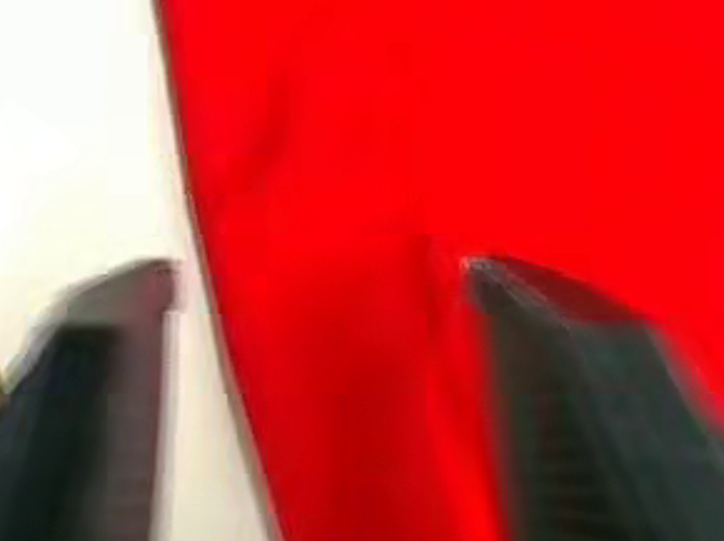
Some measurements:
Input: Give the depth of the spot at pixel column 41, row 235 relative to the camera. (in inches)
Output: About 6.7 in.
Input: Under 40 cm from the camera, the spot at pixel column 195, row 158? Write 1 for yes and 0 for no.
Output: 1
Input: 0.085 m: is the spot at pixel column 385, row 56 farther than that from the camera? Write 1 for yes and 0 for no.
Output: 1
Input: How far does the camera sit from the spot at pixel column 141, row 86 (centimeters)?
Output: About 18.8 cm from the camera.
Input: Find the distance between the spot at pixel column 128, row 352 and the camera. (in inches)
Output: The depth is 3.0 in.
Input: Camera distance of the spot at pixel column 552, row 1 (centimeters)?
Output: Estimated at 20.0 cm.
